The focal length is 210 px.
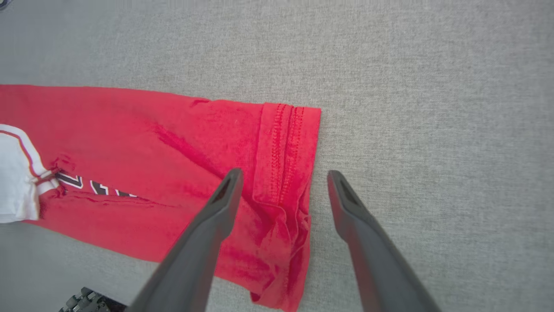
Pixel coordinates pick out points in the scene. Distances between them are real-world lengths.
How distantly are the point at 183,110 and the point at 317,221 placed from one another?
5.43 inches

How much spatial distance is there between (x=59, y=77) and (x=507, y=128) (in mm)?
441

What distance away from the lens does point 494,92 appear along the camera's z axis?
128mm

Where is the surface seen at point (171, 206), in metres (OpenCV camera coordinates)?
(-0.088, 0.044, 0.179)

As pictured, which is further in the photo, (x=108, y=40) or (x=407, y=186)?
(x=108, y=40)

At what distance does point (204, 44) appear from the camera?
0.636 feet

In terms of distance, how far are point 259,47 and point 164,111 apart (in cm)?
9.8

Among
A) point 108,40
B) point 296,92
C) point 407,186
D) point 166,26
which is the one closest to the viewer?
point 407,186

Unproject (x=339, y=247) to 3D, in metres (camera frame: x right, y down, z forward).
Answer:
(0.044, 0.063, 0.144)

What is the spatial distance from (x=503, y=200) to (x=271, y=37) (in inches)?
7.72

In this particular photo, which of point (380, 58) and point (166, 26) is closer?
point (380, 58)

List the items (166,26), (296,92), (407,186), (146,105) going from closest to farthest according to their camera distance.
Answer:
(407,186) < (296,92) < (146,105) < (166,26)

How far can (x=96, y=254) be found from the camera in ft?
0.699

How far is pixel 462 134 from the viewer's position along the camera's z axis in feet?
0.426

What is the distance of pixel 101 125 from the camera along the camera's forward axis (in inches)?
8.09

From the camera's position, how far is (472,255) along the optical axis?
0.123m

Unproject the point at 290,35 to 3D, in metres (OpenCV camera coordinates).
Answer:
(0.012, -0.097, 0.171)

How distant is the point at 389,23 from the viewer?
0.499ft

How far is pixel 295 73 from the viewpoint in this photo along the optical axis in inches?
6.49

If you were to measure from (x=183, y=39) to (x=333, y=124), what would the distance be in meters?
0.166

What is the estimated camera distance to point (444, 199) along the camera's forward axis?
0.129 meters

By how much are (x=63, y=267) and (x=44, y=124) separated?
0.165 metres

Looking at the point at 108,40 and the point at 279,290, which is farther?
the point at 108,40
